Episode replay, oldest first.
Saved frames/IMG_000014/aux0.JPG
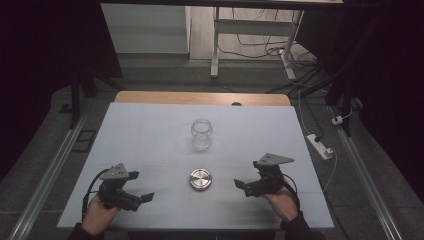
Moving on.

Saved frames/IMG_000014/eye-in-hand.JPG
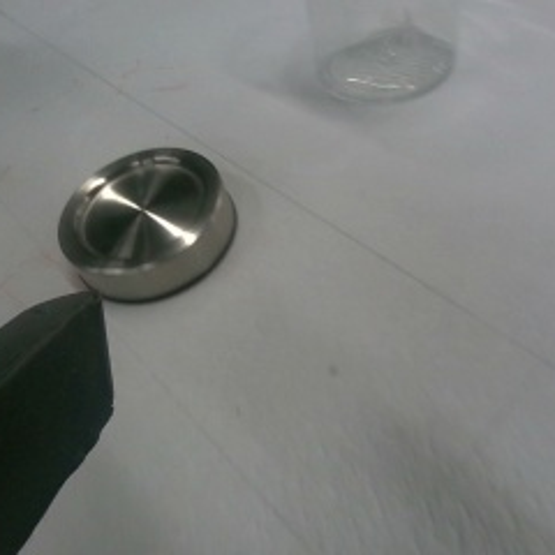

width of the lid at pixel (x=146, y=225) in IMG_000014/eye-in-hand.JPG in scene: 68 millimeters
